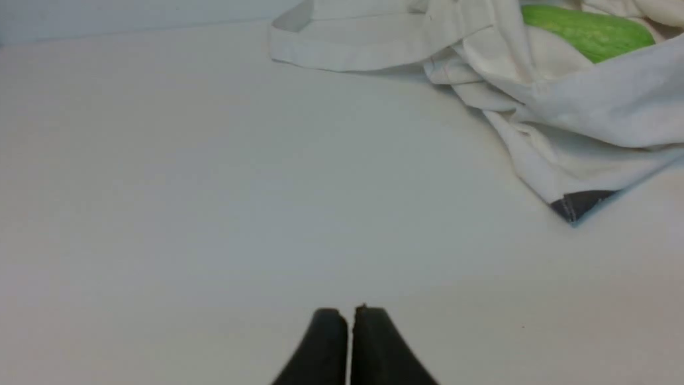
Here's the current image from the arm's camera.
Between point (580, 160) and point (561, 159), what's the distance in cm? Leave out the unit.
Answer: 1.0
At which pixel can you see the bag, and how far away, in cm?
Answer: (606, 103), 32.0 cm
